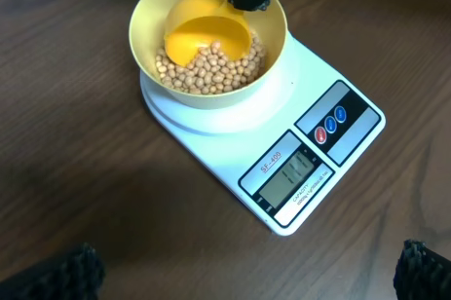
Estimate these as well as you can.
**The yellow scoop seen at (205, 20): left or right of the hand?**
To center on the yellow scoop seen at (205, 20), the arm must translate left.

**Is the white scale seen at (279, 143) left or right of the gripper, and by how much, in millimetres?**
The left-right offset of the white scale seen at (279, 143) with respect to the end effector is 24 mm to the right.

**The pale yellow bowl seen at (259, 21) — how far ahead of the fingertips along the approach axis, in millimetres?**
For the fingertips to be even with the pale yellow bowl seen at (259, 21), the arm must advance 221 mm.

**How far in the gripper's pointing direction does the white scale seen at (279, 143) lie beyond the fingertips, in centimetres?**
Along where the gripper points, the separation between its tips and the white scale seen at (279, 143) is 17.9 cm.

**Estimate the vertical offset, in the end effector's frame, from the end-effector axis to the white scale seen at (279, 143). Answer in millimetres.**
For the arm to point straight at the white scale seen at (279, 143), its up/down shift in the gripper's frame is 42 mm down.

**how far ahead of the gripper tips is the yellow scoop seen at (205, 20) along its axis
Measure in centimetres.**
Projected onto the approach axis, the distance from the fingertips to the yellow scoop seen at (205, 20) comes to 18.3 cm.

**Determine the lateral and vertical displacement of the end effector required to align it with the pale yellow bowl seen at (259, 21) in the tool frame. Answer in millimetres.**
To center the pale yellow bowl seen at (259, 21) on the tool axis, the gripper moves 7 mm to the right and 53 mm up.

